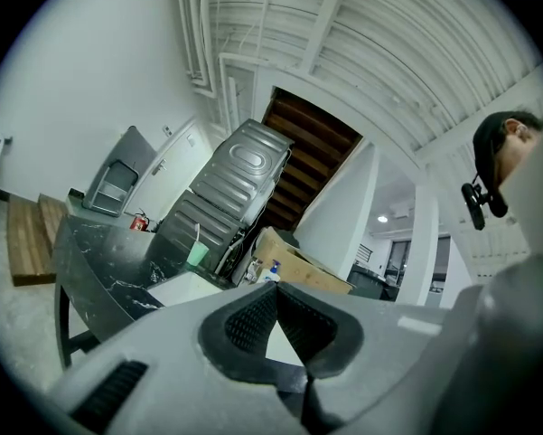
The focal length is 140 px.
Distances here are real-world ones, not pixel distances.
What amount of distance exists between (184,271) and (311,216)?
2200 millimetres

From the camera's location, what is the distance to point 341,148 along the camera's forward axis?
165.9 cm

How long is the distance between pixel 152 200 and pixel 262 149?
2.521 metres

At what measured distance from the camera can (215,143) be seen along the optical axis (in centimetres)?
302.2

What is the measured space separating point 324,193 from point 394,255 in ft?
20.299

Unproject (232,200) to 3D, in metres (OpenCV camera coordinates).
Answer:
(-0.283, -0.125, 0.970)

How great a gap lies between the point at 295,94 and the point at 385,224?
5893mm

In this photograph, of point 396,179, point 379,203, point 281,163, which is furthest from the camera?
point 379,203

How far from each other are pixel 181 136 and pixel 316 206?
2846mm

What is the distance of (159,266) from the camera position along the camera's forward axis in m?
0.355

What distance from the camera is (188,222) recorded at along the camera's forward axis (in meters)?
0.892

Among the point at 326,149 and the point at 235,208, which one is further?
the point at 326,149

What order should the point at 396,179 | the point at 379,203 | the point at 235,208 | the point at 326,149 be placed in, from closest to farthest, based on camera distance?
the point at 235,208 < the point at 326,149 < the point at 396,179 < the point at 379,203

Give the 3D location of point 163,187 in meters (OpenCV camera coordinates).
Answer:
(-2.189, -0.593, 2.343)

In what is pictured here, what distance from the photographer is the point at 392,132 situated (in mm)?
1078

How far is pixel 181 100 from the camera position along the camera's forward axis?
5.056ft

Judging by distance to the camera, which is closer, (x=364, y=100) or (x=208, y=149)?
(x=364, y=100)

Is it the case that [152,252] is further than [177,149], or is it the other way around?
[177,149]

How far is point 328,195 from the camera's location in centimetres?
208.6

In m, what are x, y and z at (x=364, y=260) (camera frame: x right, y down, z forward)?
(4.213, 2.006, 5.327)

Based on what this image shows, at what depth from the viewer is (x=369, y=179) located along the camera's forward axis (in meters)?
1.151

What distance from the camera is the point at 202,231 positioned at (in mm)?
898

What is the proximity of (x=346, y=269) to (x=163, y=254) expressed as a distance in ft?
3.763
